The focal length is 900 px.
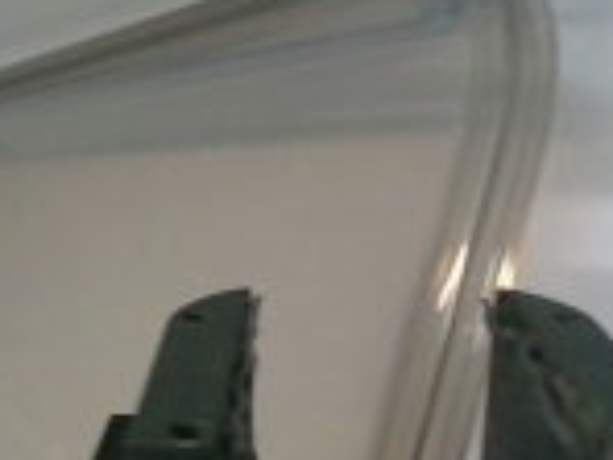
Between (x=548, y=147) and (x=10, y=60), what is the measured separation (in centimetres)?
18.9

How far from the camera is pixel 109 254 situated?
0.220m

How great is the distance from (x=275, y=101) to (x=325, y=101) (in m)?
0.016

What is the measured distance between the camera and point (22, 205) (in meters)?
0.262

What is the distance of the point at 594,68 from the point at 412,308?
0.158ft

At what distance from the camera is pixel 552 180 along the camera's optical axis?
0.139 meters

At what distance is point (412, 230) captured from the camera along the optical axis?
16.1 centimetres

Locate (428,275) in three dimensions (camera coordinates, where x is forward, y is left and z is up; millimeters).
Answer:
(150, -20, -8)

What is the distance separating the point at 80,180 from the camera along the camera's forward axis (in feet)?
0.807

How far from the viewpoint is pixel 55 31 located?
0.241 metres

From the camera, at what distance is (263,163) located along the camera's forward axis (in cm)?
19.7

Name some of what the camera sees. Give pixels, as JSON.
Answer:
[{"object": "lid", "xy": [39, 288]}]

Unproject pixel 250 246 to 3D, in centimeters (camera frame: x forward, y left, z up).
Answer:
(18.6, 1.2, -0.4)

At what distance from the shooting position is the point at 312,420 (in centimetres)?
15.2
